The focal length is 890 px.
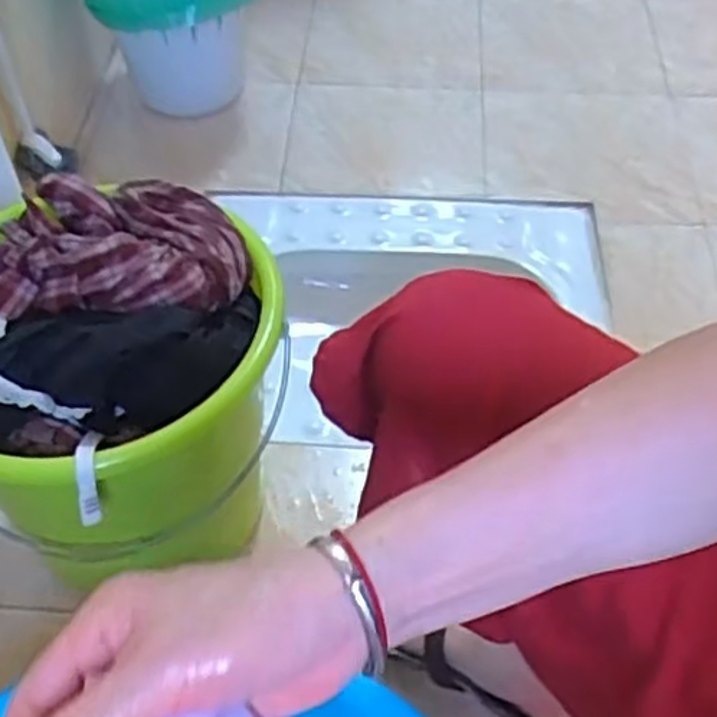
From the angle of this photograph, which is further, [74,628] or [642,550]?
[642,550]

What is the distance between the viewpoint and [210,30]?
117.4 cm

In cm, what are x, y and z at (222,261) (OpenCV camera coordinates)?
(-11.0, -7.9, 72.1)

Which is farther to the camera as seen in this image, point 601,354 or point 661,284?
point 661,284

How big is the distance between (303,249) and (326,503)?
1.305 feet

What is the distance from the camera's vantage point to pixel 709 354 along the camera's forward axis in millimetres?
358

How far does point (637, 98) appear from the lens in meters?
1.393

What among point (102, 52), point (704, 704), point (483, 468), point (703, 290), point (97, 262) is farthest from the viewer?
point (102, 52)

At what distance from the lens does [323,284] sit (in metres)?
1.238

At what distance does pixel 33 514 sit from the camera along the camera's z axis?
750 mm

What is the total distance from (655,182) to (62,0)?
85.8cm

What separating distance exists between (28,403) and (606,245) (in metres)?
0.804

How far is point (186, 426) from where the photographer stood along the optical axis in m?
0.654

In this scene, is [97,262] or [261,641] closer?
[261,641]

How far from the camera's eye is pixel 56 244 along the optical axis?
67.4 centimetres

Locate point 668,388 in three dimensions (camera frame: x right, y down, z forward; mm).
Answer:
(123, 12, 348)

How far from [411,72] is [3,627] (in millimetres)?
972

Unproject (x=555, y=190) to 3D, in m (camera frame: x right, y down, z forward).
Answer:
(0.281, -0.240, 1.256)

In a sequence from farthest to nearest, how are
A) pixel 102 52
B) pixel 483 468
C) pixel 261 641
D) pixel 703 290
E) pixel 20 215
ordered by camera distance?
1. pixel 102 52
2. pixel 703 290
3. pixel 20 215
4. pixel 483 468
5. pixel 261 641

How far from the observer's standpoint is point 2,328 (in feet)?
2.271

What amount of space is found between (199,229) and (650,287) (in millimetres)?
669

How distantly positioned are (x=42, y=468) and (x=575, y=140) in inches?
38.33

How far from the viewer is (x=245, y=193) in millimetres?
1248
